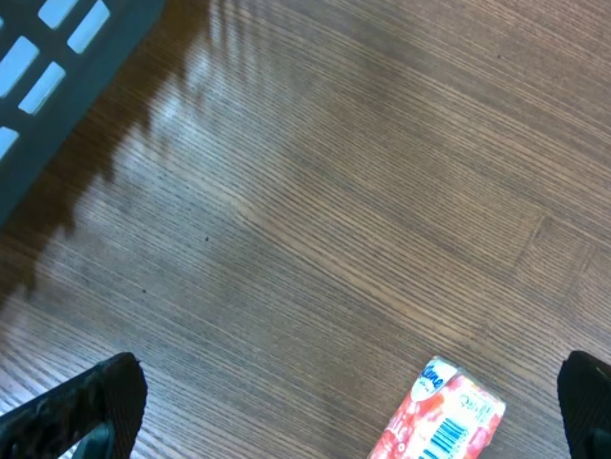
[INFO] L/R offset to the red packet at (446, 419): Right by 1.7in
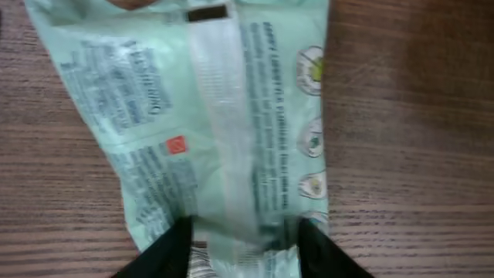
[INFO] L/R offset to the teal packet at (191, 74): Left by 0.6in
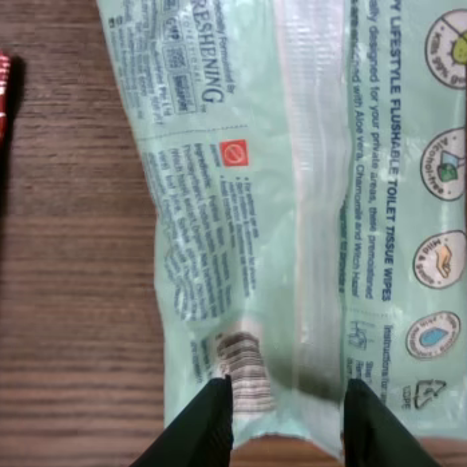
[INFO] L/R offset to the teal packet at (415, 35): Right by 1.0in
